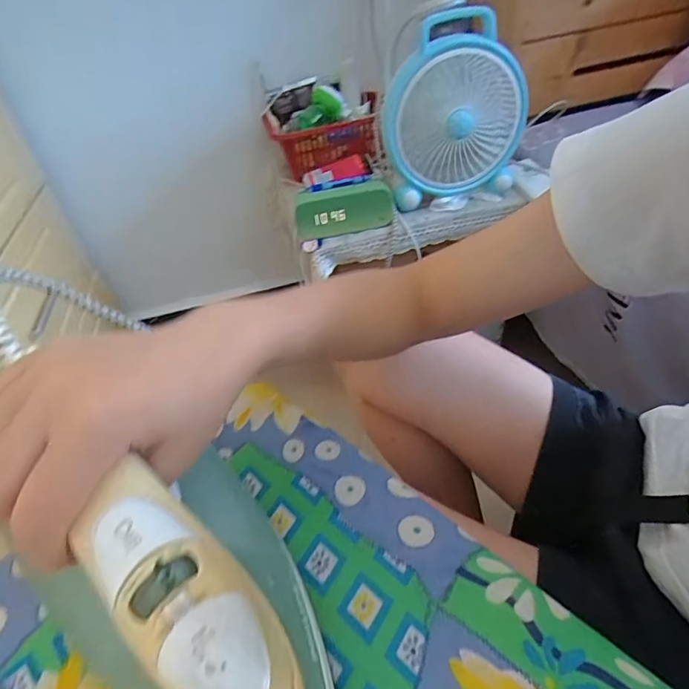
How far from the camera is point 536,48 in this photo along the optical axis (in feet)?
2.509

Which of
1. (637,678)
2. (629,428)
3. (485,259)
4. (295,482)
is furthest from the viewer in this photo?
(629,428)

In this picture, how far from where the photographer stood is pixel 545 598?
233 mm

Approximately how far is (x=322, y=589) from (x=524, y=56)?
865mm

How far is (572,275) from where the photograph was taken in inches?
13.03

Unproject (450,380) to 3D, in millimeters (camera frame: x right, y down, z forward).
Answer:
(114, 39, 497)

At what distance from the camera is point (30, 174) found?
810mm

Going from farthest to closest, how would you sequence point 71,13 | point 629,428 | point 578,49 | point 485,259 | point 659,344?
1. point 578,49
2. point 659,344
3. point 71,13
4. point 629,428
5. point 485,259

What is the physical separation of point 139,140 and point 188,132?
0.104m

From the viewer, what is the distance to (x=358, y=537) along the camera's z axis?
0.263 m

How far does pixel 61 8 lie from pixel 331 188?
1.333 feet

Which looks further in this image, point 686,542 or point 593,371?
point 593,371

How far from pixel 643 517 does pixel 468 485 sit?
0.561 ft

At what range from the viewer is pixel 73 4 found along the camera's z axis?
565mm

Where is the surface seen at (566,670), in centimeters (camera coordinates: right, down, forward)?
(10.1, 14.8, 20.9)

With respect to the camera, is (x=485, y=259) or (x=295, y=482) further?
(x=485, y=259)

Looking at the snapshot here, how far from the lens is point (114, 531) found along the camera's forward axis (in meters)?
0.158

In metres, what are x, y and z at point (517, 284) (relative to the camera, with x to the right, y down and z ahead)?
(0.128, -0.044, 0.339)

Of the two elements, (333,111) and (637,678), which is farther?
(333,111)

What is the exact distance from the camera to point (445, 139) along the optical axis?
26.65 inches

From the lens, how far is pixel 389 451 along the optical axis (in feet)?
1.684

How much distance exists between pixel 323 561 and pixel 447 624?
7.1cm
